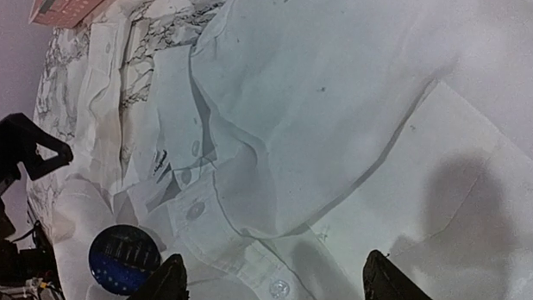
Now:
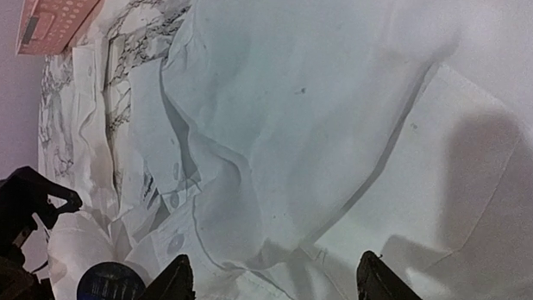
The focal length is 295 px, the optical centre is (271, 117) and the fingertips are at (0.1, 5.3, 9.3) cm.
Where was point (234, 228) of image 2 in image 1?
[252, 199]
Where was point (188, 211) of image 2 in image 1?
[208, 183]
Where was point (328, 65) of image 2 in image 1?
[347, 70]
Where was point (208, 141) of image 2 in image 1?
[228, 125]
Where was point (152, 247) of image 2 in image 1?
[167, 215]
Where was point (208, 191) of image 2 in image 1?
[227, 168]
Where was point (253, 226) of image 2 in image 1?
[270, 199]
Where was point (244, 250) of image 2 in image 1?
[260, 219]
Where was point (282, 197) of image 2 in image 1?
[297, 177]
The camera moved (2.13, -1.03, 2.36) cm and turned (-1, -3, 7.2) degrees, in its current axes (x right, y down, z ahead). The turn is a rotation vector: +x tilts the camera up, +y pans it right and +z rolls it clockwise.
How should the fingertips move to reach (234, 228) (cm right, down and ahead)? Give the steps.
Match in image 1: (252, 199)
Lens distortion: small
With the camera's turn undone = (252, 199) rotated by (1, 3, -7.2) degrees = (278, 194)
Disparity in x = 278 - 234 = 44 px
Pixels from centre = 278 - 271 = 7 px
Depth = (focal length * move right - pixels from centre * move ahead) / disparity = (295 * 2.13 - 7 * 2.36) / 44 = (628.35 - 16.52) / 44 = 611.83 / 44 = 13.9 cm
Right of the camera ~ -1.9 cm
Down from the camera ~ 5.5 cm
Offset = (right, down, depth) - fingertips = (-1.9, 5.5, 13.9) - (0.1, 5.3, 9.3) = (-2.0, 0.2, 4.6) cm
If I closed now, would that point be between the fingertips? no
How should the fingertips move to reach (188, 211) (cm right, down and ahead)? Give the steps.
Match in image 1: (208, 183)
Lens distortion: too large to triangulate
Depth by eye ~ 14.9 cm
Right of the camera ~ -4.5 cm
Down from the camera ~ 5.1 cm
Offset = (right, down, depth) - fingertips = (-4.5, 5.1, 14.9) - (0.1, 5.3, 9.3) = (-4.6, -0.2, 5.6) cm
If I closed now, would that point be between the fingertips? no
